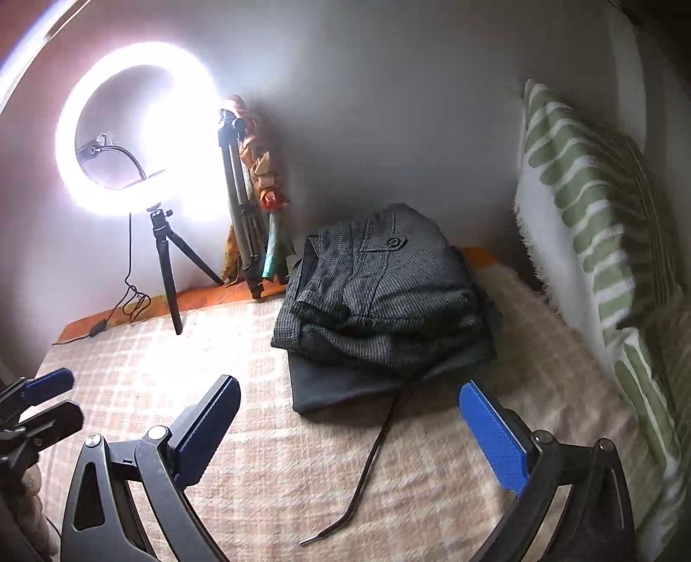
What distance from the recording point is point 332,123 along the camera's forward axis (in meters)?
0.35

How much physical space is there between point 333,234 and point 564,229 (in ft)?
1.43

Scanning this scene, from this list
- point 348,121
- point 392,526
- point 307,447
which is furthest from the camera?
point 348,121

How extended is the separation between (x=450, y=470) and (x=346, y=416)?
0.476ft

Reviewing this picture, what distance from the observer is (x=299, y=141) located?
0.37 m

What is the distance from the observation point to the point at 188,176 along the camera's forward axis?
31.0cm

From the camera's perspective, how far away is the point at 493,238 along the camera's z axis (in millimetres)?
552

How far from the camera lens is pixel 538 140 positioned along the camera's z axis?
338mm

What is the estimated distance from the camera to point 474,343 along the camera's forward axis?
30.4 centimetres

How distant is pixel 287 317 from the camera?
11.44 inches

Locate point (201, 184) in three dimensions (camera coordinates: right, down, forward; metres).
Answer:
(-0.223, -0.180, 0.341)

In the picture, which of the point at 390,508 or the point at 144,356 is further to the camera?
the point at 144,356

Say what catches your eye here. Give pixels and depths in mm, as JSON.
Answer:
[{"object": "dark drawstring", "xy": [367, 467], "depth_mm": 254}, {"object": "pants", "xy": [384, 302], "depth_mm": 299}]

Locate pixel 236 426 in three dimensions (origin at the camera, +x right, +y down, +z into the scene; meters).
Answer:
(-0.140, 0.161, 0.295)

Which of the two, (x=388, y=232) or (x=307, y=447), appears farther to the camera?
(x=388, y=232)

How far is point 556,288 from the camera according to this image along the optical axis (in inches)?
16.33

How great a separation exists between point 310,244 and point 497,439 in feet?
1.22

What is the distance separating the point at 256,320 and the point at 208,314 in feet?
0.35
